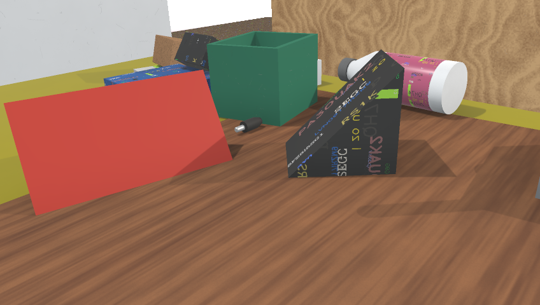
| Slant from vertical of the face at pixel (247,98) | 0° |
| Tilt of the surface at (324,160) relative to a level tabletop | 90° |
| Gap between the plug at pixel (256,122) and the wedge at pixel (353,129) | 46mm |
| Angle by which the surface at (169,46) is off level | 75° |
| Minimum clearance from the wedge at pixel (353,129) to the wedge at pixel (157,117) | 48mm |
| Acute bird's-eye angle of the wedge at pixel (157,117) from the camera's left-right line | 32° |
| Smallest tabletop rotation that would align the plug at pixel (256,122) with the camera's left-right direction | 47° |
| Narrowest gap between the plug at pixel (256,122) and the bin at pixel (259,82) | 6mm |
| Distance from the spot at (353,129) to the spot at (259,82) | 151mm |
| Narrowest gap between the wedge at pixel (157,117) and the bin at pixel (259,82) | 70mm |
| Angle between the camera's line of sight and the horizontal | 24° |
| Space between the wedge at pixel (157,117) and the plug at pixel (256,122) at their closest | 31mm |
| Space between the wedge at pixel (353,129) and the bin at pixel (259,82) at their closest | 46mm |
